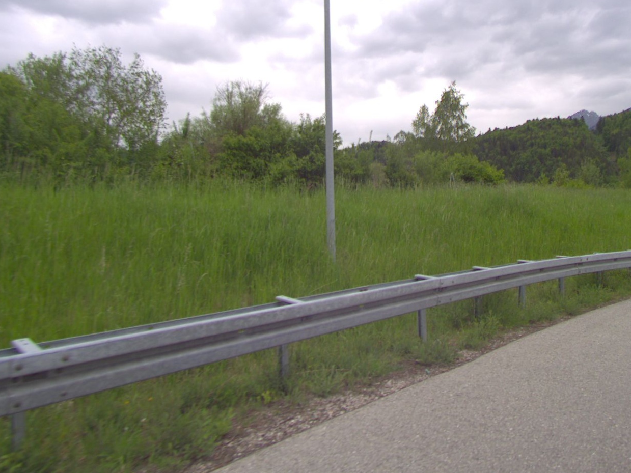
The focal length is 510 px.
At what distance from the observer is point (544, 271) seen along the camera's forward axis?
7.34m

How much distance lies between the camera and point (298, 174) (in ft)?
54.8

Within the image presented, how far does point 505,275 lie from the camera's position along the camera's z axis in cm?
658

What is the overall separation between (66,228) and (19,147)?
5.98m

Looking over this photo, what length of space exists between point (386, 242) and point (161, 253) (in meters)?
4.73

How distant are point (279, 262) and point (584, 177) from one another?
145 ft

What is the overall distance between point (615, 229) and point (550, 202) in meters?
3.42

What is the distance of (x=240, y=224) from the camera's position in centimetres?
769

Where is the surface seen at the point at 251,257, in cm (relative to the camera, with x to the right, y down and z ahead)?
(-88, 28, 709)

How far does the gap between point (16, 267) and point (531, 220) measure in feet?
40.0

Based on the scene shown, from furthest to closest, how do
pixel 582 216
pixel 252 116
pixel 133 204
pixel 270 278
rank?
pixel 252 116 > pixel 582 216 > pixel 133 204 > pixel 270 278

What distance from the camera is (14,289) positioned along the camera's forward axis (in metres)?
4.97

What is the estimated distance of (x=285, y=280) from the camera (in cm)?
702

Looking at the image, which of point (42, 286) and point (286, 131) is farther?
point (286, 131)

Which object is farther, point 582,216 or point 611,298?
point 582,216

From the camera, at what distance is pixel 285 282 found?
22.1 feet

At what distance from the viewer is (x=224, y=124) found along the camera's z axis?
16.6m

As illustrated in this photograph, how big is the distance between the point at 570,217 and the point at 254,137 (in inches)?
374

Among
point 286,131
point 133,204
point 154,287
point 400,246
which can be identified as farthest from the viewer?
point 286,131

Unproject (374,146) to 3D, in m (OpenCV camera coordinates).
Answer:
(2.28, -3.31, 19.19)

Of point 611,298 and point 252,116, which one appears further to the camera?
point 252,116

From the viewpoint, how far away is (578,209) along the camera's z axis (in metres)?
16.2

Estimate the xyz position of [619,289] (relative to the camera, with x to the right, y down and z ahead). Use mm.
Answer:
(5512, 930, 9003)
